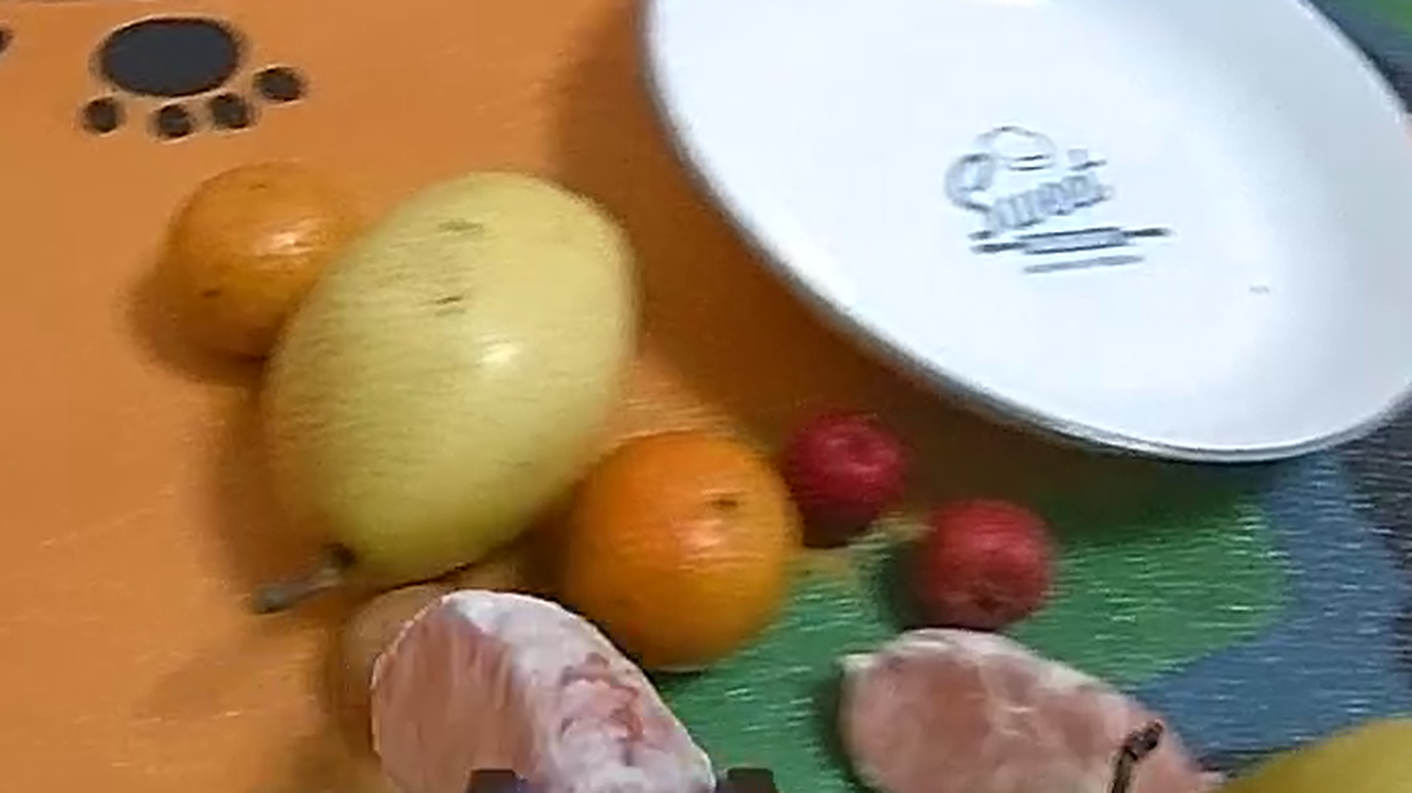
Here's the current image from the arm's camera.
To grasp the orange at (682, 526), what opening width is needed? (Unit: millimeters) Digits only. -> 40
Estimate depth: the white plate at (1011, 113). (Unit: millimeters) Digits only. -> 379
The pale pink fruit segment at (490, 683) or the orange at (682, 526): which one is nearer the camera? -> pale pink fruit segment
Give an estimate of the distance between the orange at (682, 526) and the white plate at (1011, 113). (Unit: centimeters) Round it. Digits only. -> 18
